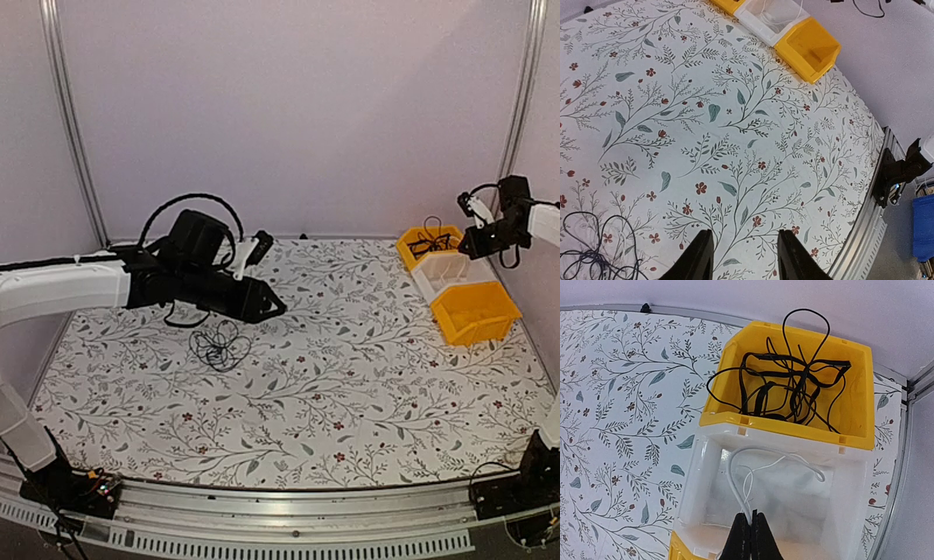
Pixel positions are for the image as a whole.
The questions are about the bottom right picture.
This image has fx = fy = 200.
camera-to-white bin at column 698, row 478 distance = 7.5 inches
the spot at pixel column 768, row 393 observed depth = 10.2 inches
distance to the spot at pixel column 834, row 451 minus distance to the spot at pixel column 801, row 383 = -2.5 inches
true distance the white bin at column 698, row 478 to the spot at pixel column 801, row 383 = 6.1 inches
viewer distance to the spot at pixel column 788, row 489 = 8.7 inches
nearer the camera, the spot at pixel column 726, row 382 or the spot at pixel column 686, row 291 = the spot at pixel column 726, row 382
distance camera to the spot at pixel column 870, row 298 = 7.7 inches
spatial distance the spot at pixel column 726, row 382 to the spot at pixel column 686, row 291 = 9.0 inches
